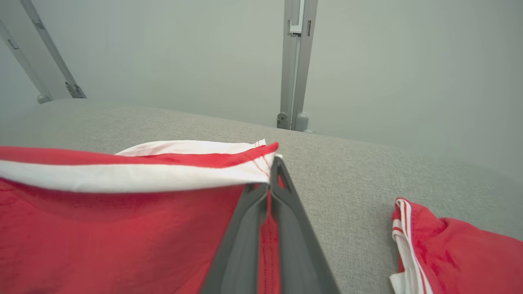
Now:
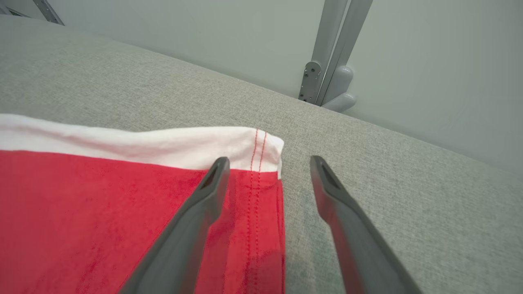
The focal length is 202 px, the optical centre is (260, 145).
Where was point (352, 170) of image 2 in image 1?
[297, 145]
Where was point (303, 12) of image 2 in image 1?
[270, 85]
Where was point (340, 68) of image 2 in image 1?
[299, 115]
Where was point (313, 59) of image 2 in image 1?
[281, 112]
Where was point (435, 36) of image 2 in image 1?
[346, 89]
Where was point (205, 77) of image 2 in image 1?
[222, 119]
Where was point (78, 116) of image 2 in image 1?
[167, 137]
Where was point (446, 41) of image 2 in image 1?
[352, 90]
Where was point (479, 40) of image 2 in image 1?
[369, 87]
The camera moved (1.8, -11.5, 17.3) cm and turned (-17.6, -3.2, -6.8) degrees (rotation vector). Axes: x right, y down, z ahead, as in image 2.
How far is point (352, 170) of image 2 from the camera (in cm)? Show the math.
In image 1: (297, 145)
Lens distortion: small
With the camera's turn undone = (297, 145) rotated by (17.6, 3.2, 6.8) degrees = (314, 86)
Disparity in y = 86 - 170 = -84 px
Pixels from centre = 86 - 145 = -59 px
Depth = (focal length * move down - pixels from centre * move ahead) / disparity = (202 * (-11.5) - (-59) * 17.3) / (-84) = (-2323 - (-1020.7)) / (-84) = -1302.3 / (-84) = 15.5 cm
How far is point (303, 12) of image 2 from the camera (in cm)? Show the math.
In image 1: (270, 85)
Lens distortion: small
With the camera's turn undone = (270, 85) rotated by (17.6, 3.2, 6.8) degrees = (296, 10)
Disparity in x = 296 - 303 = -7 px, too small to triangulate
Depth by eye ~ 36.4 cm
